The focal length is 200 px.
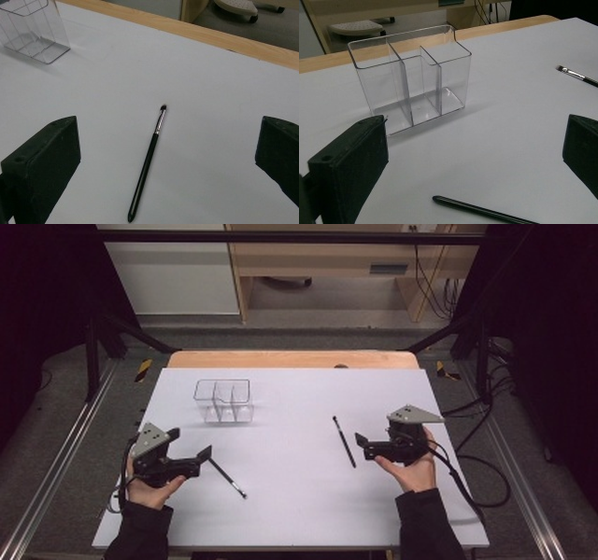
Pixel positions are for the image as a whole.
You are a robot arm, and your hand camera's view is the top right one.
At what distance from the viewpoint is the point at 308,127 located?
26.4 cm

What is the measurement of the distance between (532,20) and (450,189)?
0.619 meters

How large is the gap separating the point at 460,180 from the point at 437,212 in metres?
0.040

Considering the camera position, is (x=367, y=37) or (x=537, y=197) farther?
(x=367, y=37)

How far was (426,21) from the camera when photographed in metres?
2.117

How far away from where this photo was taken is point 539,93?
32.7 cm

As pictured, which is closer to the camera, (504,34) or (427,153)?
(427,153)

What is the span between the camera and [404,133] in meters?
0.260

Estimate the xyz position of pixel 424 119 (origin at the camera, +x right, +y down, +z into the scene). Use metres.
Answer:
(-0.031, 0.011, 0.270)

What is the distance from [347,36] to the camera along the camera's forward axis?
1788 millimetres

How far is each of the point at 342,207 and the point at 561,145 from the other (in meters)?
0.259

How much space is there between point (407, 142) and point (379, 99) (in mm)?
65

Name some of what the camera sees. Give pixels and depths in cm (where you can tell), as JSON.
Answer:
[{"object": "silver ferrule", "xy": [574, 74], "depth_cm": 37.0}, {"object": "clear three-compartment organizer", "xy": [410, 79]}]

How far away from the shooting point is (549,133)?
0.869ft

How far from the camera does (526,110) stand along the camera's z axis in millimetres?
297

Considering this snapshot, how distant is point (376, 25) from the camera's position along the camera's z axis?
1.747m

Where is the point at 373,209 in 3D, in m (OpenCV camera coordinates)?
(-0.070, 0.092, 0.192)

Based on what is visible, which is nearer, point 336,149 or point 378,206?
point 336,149
